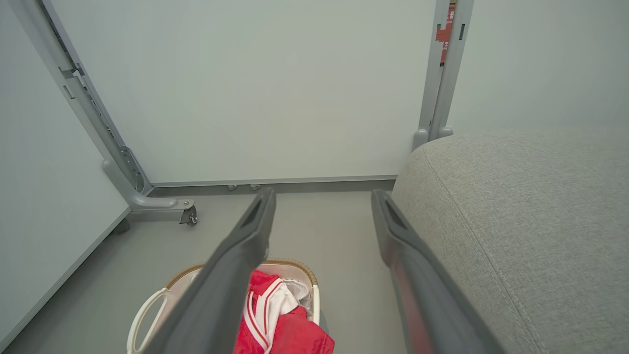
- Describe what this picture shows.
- A gripper's two dark fingers reach over a grey floor with a basket holding red and white fabric, next to a grey upholstered piece of furniture and surrounded by white panels on metal frames.
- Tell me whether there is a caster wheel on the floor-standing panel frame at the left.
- Yes, there is.
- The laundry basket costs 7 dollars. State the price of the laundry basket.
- 7 dollars
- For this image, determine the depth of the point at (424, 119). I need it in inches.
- 27.0 inches
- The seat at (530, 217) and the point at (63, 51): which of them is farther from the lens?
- The point at (63, 51)
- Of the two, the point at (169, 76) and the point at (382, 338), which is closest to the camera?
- The point at (382, 338)
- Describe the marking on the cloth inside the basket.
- White stripes
